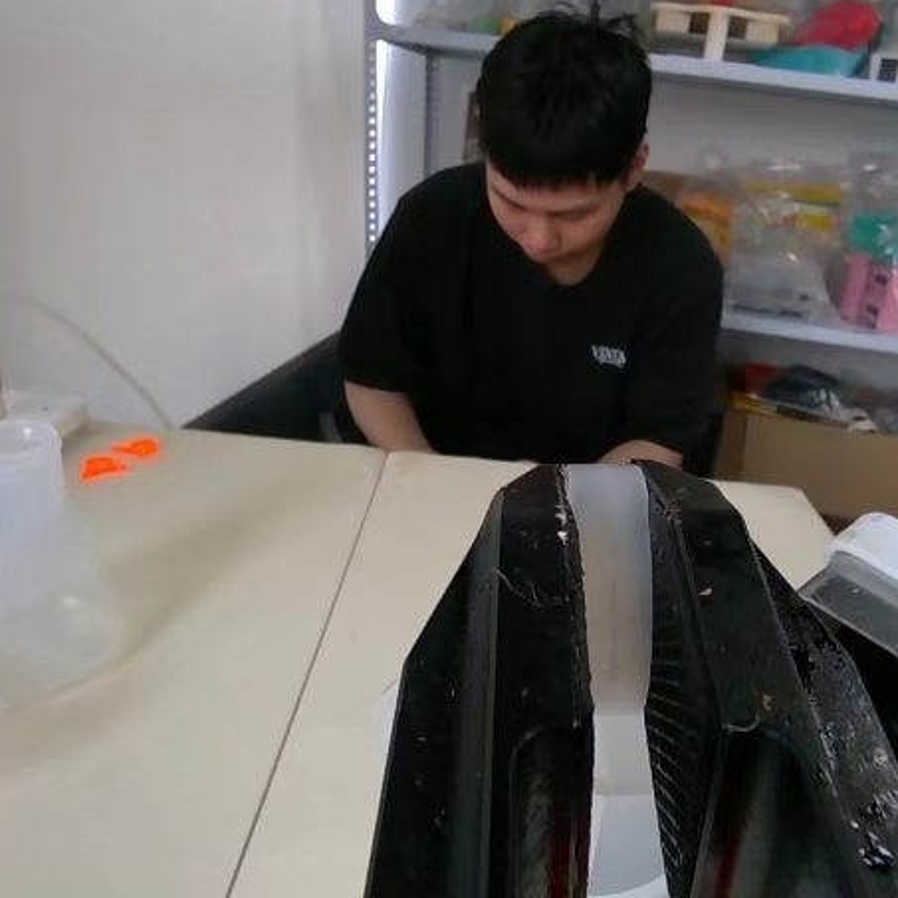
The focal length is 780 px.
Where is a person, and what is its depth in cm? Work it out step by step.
Pixel: (556, 304)
Edge pixels: (389, 220), (710, 246)
Span in the image = sqrt((710 - 389)**2 + (246 - 220)**2) = 322 px
Real span ~ 39.4 cm
Distance from the camera = focal length * real span / span in the image = 780 * 39.4 / 322 = 95.4 cm
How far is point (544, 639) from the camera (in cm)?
6.4
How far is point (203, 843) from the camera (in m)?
0.33
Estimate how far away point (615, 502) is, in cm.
9.2
